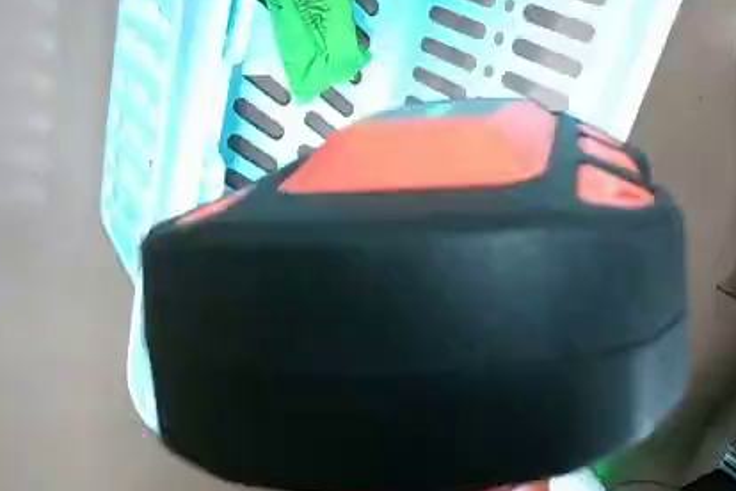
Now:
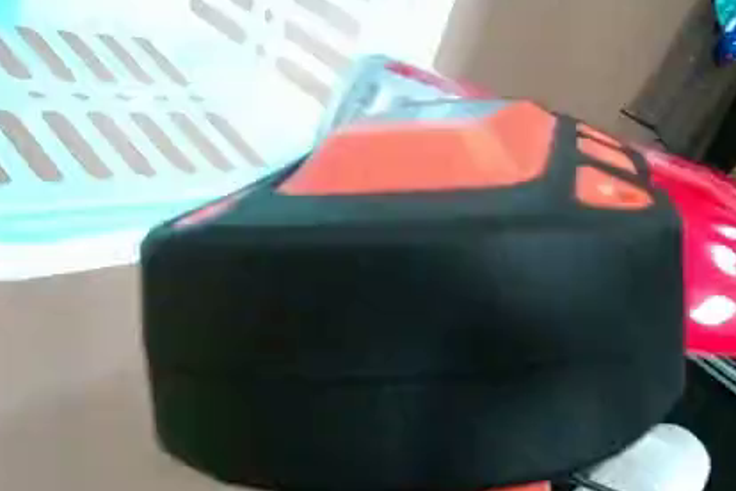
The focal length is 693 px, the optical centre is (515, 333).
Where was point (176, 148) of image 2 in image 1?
hidden
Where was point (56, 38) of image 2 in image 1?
hidden
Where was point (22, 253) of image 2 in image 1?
hidden
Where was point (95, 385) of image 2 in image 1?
out of view
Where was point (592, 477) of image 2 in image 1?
out of view
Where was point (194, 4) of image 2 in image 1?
hidden
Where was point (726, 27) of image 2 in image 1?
out of view
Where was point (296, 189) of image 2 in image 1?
on the gripper
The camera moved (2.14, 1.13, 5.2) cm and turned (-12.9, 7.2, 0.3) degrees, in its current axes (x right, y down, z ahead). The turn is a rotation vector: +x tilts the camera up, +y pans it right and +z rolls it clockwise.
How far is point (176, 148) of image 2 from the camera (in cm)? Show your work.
In image 1: hidden, so can't triangulate
Estimated depth ~ 33.7 cm
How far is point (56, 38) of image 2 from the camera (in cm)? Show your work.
In image 1: hidden, so can't triangulate
Estimated depth ~ 35.0 cm
